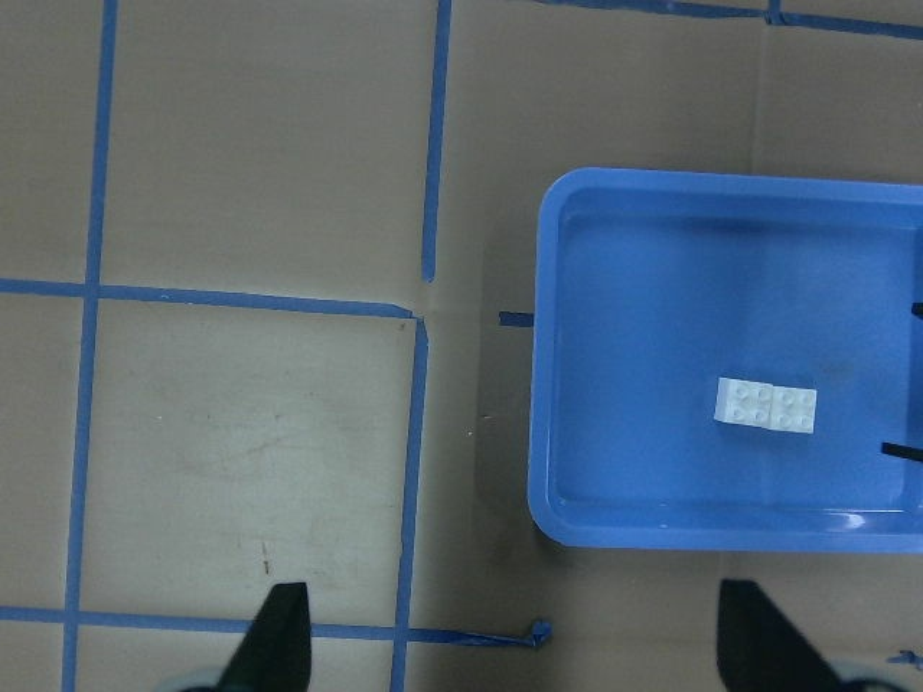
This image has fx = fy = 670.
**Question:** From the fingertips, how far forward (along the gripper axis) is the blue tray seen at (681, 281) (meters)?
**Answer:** about 0.357 meters

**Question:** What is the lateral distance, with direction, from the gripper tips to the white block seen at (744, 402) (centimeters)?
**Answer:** 18.9 centimeters right

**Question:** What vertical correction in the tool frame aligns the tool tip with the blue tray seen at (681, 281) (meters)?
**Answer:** 0.069 meters up

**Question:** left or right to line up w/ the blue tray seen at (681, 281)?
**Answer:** right

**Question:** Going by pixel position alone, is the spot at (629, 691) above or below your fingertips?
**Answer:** below

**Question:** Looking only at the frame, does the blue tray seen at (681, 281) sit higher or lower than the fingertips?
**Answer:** higher

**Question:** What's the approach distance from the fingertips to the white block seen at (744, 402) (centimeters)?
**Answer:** about 33.0 centimeters

